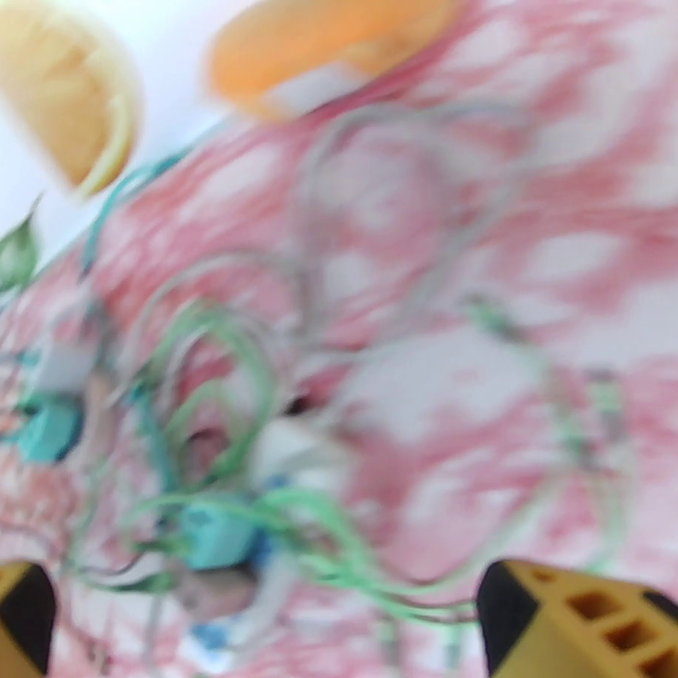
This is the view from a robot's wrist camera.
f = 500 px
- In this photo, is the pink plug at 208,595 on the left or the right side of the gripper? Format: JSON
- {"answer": "left"}
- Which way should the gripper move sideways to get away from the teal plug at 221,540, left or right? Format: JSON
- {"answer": "right"}
